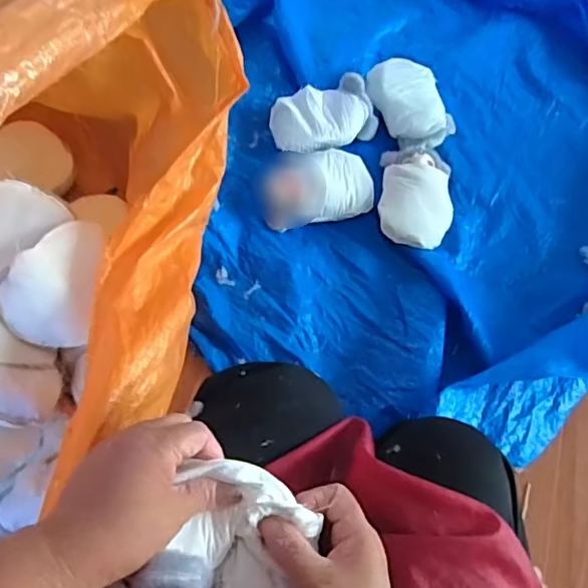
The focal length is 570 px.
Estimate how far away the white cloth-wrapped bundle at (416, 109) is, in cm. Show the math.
Opposite edges: (391, 58), (430, 149)
Actual span ≈ 17.8 cm
Span in the image = √((430 - 391)² + (149 - 58)²) = 99 px
Distance = focal length · actual span / span in the image = 570 · 17.8 / 99 = 102.5 cm
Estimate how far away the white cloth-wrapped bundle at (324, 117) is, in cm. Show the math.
Opposite edges: (271, 133), (371, 102)
Actual span ≈ 18.6 cm
Span in the image = √((371 - 271)² + (133 - 102)²) = 105 px
Distance = focal length · actual span / span in the image = 570 · 18.6 / 105 = 101.0 cm
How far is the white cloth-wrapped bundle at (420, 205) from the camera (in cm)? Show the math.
Opposite edges: (419, 149), (419, 249)
Actual span ≈ 16.7 cm
Span in the image = 249 - 149 = 100 px
Distance = focal length · actual span / span in the image = 570 · 16.7 / 100 = 95.2 cm
